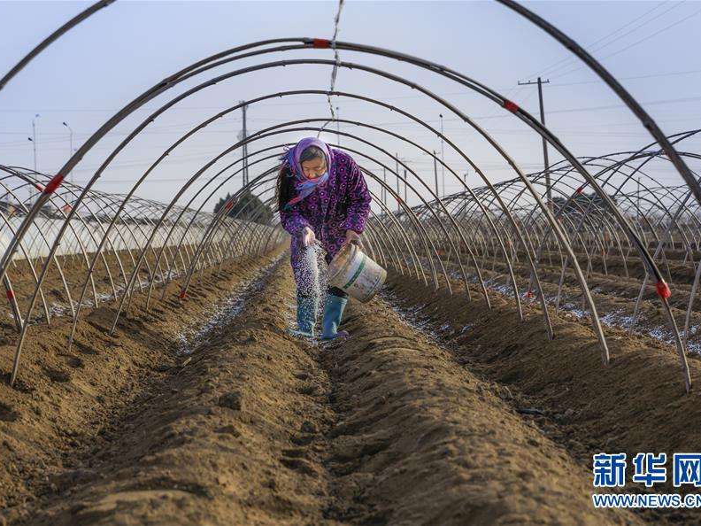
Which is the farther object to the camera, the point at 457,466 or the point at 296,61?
the point at 296,61

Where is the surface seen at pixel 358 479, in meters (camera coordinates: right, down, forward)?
(0.04, 1.06, 3.86)

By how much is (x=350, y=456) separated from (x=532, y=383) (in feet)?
8.01

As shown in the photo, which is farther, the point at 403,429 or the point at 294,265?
the point at 294,265

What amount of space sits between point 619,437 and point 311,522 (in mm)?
2204

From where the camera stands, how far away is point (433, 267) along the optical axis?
42.6 ft

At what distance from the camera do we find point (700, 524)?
3471 mm

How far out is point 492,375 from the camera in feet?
22.5

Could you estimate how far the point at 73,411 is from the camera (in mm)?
5448

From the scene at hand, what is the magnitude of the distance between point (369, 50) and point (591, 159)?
8.06m

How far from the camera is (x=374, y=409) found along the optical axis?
5130 millimetres

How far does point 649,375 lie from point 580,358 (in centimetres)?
99

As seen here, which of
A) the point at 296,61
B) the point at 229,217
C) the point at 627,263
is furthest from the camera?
the point at 229,217

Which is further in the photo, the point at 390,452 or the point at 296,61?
the point at 296,61

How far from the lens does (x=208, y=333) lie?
32.7 feet

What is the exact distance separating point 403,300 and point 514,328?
609 centimetres

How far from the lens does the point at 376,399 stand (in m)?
5.29

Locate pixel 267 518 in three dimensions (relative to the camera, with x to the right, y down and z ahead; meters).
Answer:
(-0.34, 1.05, 3.23)

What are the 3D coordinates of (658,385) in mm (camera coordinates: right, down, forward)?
(1986, 790, 5114)

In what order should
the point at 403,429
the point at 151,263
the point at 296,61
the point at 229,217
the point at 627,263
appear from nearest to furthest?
the point at 403,429 < the point at 296,61 < the point at 627,263 < the point at 151,263 < the point at 229,217

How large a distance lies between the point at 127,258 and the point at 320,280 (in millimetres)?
20170

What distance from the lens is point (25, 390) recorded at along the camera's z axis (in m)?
5.59

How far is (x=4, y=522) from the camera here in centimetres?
342
